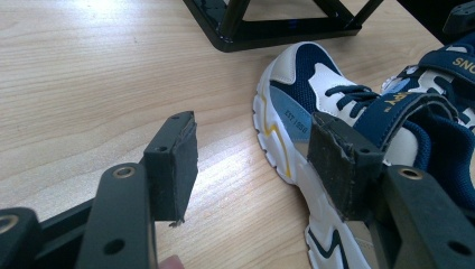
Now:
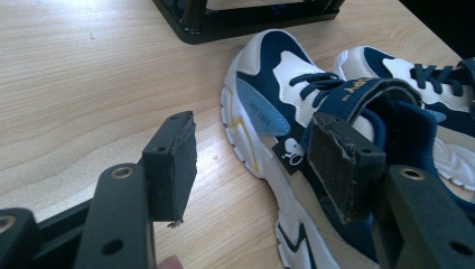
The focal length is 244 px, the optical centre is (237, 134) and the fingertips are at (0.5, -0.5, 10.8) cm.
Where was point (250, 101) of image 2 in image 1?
[285, 109]
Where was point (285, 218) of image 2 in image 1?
[316, 223]
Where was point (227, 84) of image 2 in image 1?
[260, 92]
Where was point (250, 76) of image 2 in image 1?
[286, 85]
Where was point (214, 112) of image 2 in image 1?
[246, 118]
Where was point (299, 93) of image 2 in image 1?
[336, 103]
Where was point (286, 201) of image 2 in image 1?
[319, 207]
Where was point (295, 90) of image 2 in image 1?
[331, 100]
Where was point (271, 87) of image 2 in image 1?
[308, 97]
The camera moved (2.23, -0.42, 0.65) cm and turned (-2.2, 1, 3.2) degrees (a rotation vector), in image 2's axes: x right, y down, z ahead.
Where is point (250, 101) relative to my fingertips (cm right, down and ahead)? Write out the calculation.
In image 1: (285, 109)
Lens distortion: small
Without the rotation = (285, 109) rotated by (2.2, -1, -3.2) degrees = (279, 97)
Disparity in x = 279 - 250 = 29 px
Pixels from centre = 279 - 237 = 42 px
Depth = (focal length · move right - pixels from centre · move ahead) / disparity = (244 · 2.23 - 42 · 0.65) / 29 = (544.12 - 27.3) / 29 = 516.82 / 29 = 17.8 cm
Right of the camera = (x - centre x) · depth / focal length = (250 - 237) · 17.8 / 244 = 0.9 cm
Down from the camera = (y - centre y) · depth / focal length = (101 - 134) · 17.8 / 244 = -2.4 cm
From the fingertips = (right, down, depth) - fingertips = (0.9, -2.4, 17.8) - (0.5, -0.5, 10.8) = (0.4, -1.9, 7.0) cm
Between the fingers? no
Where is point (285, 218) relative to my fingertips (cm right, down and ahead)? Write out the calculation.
In image 1: (316, 223)
Lens distortion: small
Without the rotation = (316, 223) rotated by (2.2, -1, -3.2) degrees = (315, 208)
Disparity in x = 315 - 285 = 30 px
Pixels from centre = 315 - 237 = 78 px
Depth = (focal length · move right - pixels from centre · move ahead) / disparity = (244 · 2.23 - 78 · 0.65) / 30 = (544.12 - 50.7) / 30 = 493.42 / 30 = 16.4 cm
Right of the camera = (x - centre x) · depth / focal length = (285 - 237) · 16.4 / 244 = 3.2 cm
Down from the camera = (y - centre y) · depth / focal length = (218 - 134) · 16.4 / 244 = 5.6 cm
From the fingertips = (right, down, depth) - fingertips = (3.2, 5.6, 16.4) - (0.5, -0.5, 10.8) = (2.7, 6.1, 5.6) cm
Between the fingers? no
